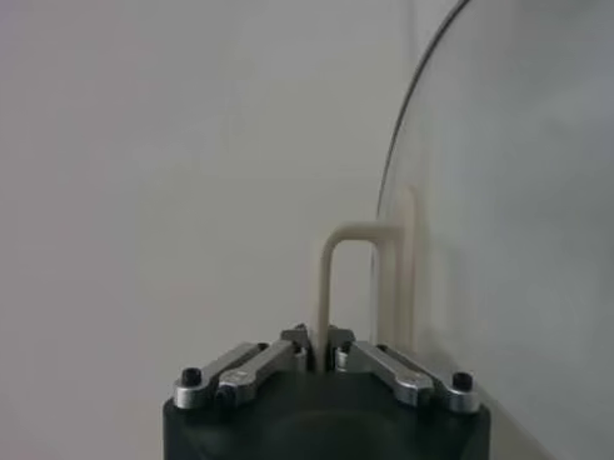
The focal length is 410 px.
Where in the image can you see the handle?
[327, 281]

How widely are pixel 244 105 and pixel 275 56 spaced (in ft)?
0.251

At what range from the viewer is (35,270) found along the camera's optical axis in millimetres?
575

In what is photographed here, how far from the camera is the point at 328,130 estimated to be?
0.560m

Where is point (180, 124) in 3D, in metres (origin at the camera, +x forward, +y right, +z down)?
(0.555, -0.172, -0.143)

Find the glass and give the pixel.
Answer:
(548,225)

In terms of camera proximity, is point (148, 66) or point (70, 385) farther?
point (70, 385)

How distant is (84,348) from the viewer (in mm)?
589

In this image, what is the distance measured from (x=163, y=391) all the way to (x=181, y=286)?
0.161m

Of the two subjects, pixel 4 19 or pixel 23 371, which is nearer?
pixel 4 19

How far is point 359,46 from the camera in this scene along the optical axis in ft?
1.800

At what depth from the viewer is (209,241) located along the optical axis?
57.3 cm

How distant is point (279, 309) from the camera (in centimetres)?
58.5

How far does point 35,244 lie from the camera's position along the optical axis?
570mm

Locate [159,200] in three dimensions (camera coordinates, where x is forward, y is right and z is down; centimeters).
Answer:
(56.6, -20.5, -4.1)

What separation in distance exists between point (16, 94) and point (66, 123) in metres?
0.076

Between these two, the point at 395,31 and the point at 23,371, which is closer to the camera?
the point at 395,31

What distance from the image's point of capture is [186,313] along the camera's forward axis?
58.4cm

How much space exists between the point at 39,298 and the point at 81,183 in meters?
0.179
